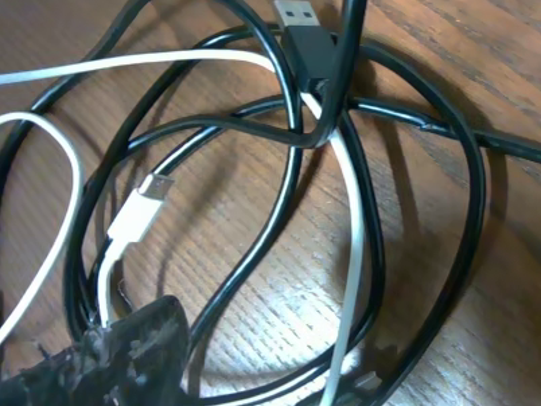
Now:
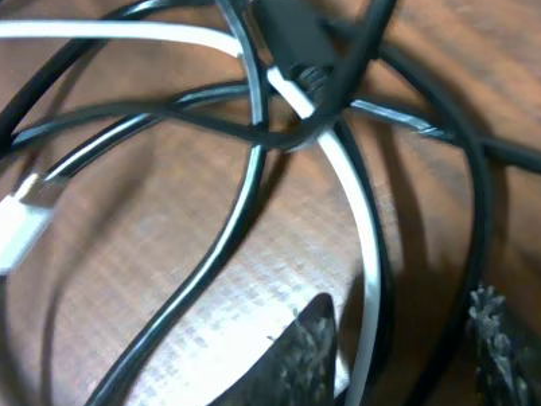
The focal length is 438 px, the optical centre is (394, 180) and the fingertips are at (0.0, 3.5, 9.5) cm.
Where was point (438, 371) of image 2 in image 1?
[440, 320]
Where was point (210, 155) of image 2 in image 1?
[265, 154]
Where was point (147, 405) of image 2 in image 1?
[225, 345]
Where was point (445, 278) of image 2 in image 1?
[445, 247]
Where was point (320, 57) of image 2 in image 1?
[328, 72]
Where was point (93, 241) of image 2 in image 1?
[187, 223]
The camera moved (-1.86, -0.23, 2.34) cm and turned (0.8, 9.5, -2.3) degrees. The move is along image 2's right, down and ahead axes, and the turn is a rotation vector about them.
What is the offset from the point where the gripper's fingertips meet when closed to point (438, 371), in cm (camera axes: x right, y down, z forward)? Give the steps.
In image 1: (440, 320)
Lens distortion: small
Corrected for the turn = (440, 320) rotated by (-0.8, -9.5, 2.3) degrees = (361, 327)
Disparity in x = 361 − 438 = -77 px
Pixels from centre = 361 − 394 = -33 px
Depth = (focal length × move right − pixels from centre × move ahead) ÷ disparity = (438 × (-1.86) − (-33) × 2.34) ÷ (-77) = (-814.68 − (-77.22)) ÷ (-77) = -737.46 ÷ (-77) = 9.6 cm
Right of the camera = (x − centre x) × depth ÷ focal length = (438 − 394) × 9.6 ÷ 438 = 1.0 cm
Down from the camera = (y − centre y) × depth ÷ focal length = (371 − 180) × 9.6 ÷ 438 = 4.2 cm
From the fingertips = (right, down, depth) − fingertips = (1.0, 4.2, 9.6) − (0.0, 3.5, 9.5) = (1.0, 0.7, 0.1) cm
Would the fingertips close on that exact spot? yes
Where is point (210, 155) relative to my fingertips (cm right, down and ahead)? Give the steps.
In image 1: (265, 154)
Lens distortion: small
Corrected for the turn = (265, 154) rotated by (-0.8, -9.5, 2.3) degrees = (183, 152)
Disparity in x = 183 − 210 = -27 px
Pixels from centre = 183 − 394 = -211 px
Depth = (focal length × move right − pixels from centre × move ahead) ÷ disparity = (438 × (-1.86) − (-211) × 2.34) ÷ (-27) = (-814.68 − (-493.74)) ÷ (-27) = -320.94 ÷ (-27) = 11.9 cm
Right of the camera = (x − centre x) × depth ÷ focal length = (210 − 394) × 11.9 ÷ 438 = -5.0 cm
Down from the camera = (y − centre y) × depth ÷ focal length = (155 − 180) × 11.9 ÷ 438 = -0.7 cm
From the fingertips = (right, down, depth) − fingertips = (-5.0, -0.7, 11.9) − (0.0, 3.5, 9.5) = (-5.0, -4.2, 2.4) cm
Would the fingertips close on that exact spot? no
